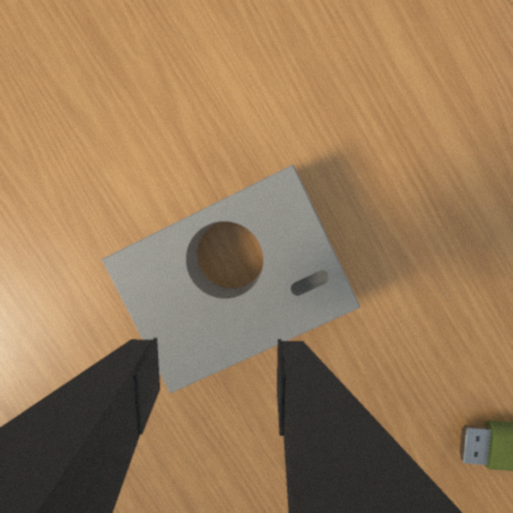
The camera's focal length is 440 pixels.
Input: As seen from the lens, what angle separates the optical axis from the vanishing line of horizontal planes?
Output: approx. 83 deg
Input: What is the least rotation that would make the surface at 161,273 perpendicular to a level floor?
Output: approx. 90 deg
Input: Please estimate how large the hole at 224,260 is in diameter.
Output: approx. 3 cm
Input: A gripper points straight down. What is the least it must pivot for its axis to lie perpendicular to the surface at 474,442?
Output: approx. 0 deg
